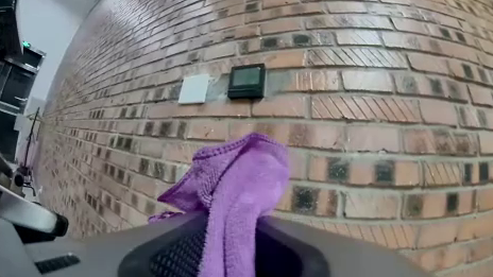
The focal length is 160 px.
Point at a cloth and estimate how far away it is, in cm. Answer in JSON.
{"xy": [230, 203], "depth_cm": 8.8}
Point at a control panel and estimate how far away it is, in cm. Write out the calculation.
Position in the image: (245, 81)
Opposite edges: (228, 81), (265, 81)
Apparent size = 265 - 228 = 37 px
True size ≈ 8.9 cm
Depth = focal length * true size / apparent size = 160 * 8.9 / 37 = 38.5 cm
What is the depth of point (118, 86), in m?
0.671
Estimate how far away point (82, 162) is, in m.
0.697
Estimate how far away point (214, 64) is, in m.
0.437
